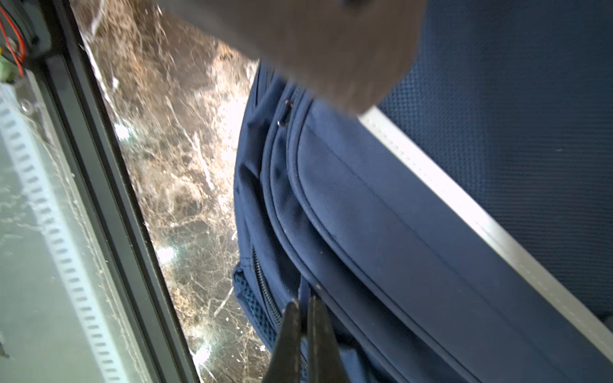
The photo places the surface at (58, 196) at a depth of 8.8 inches.
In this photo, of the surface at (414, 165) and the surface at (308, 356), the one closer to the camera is the surface at (308, 356).
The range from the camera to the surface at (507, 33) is 3.4 inches.
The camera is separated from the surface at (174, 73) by 7.2 inches.
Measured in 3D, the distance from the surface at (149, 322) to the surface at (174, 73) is 9.5 inches.
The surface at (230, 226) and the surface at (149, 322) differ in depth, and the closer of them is the surface at (230, 226).
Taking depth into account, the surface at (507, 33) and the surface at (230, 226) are 8.2 inches apart.
